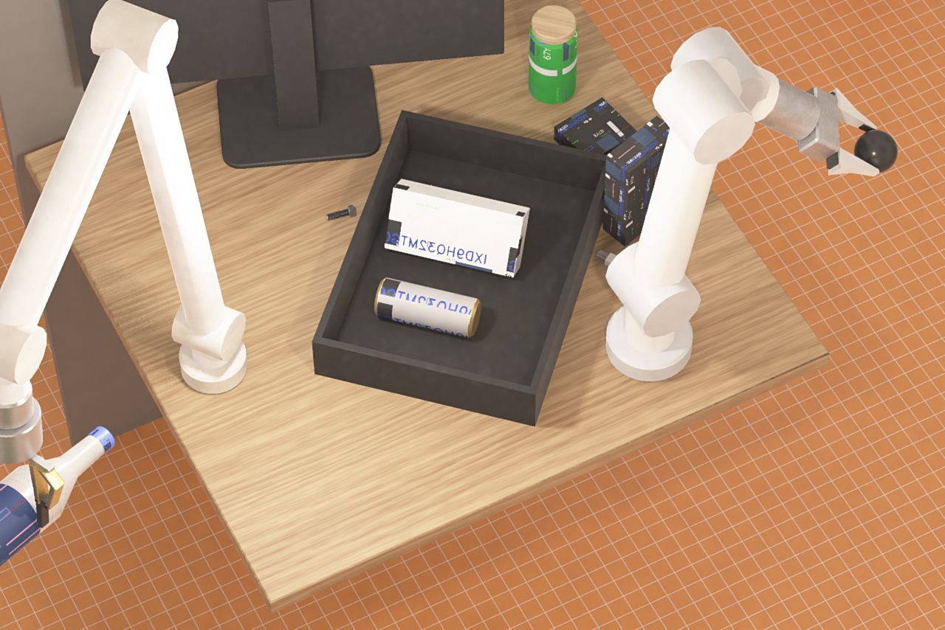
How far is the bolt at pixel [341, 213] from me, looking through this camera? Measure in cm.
approximately 408cm

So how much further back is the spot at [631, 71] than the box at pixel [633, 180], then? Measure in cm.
approximately 131cm

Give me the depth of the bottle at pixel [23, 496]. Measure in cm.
approximately 347cm

